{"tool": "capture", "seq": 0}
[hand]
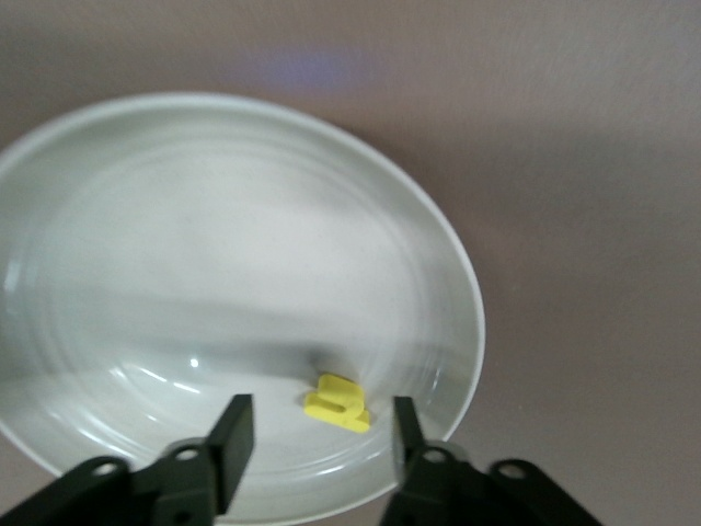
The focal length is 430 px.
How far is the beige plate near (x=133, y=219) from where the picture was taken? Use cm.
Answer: Roughly 15.7 centimeters.
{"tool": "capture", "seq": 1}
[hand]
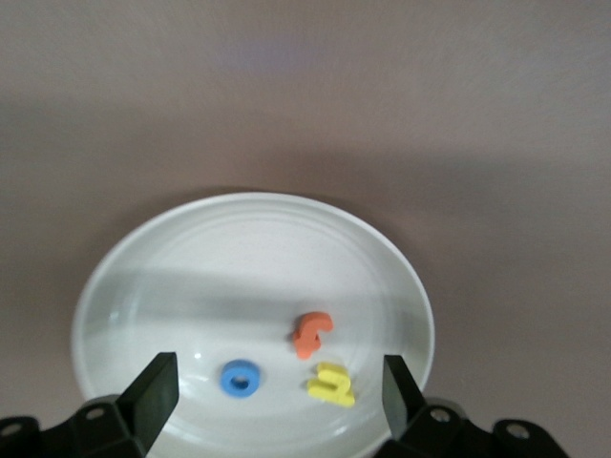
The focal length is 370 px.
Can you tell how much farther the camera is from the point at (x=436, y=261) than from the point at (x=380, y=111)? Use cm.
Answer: About 3.2 centimeters further away.
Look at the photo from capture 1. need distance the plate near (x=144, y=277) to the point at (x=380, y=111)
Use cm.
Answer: About 15.3 centimeters, straight-line.
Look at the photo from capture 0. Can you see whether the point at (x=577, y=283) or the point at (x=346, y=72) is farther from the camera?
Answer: The farther one is the point at (x=577, y=283).
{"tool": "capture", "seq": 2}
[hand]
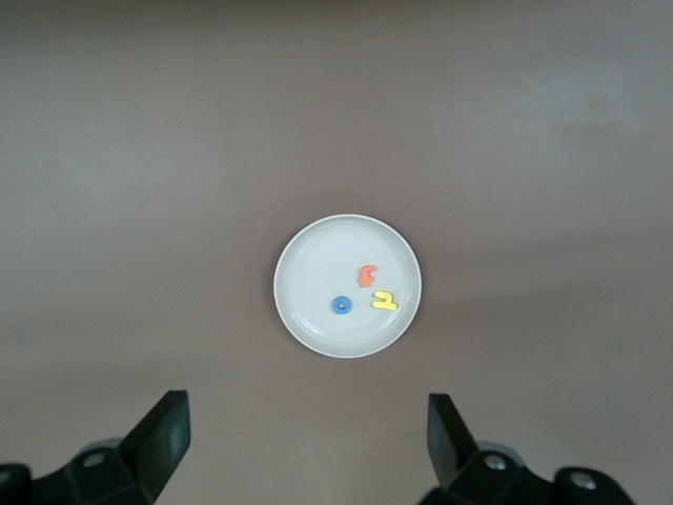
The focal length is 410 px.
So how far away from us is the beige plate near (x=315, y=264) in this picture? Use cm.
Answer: That's 56.1 centimeters.
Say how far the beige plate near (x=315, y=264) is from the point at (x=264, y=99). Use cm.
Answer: ~22.8 centimeters
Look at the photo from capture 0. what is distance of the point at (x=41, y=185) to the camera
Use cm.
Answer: I'd estimate 13.8 centimeters.
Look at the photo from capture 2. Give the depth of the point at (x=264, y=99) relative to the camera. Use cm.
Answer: I'd say 52.9 centimeters.
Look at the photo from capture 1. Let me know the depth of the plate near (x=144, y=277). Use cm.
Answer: Maybe 20.0 centimeters.
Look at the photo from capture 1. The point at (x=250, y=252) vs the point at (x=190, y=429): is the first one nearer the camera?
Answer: Yes.
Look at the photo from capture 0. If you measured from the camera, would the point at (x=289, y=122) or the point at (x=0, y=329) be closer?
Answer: The point at (x=289, y=122), I think.
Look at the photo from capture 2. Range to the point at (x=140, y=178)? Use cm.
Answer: The point at (x=140, y=178) sits about 54.1 centimeters away.
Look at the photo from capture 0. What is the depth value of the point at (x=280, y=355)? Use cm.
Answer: It's about 18.9 centimeters away.
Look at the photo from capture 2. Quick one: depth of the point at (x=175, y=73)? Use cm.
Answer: Looks like 52.1 centimeters.
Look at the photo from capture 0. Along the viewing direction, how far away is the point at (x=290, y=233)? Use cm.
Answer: It's about 16.3 centimeters away.
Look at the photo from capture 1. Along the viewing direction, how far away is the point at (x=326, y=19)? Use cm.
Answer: Approximately 17.2 centimeters.
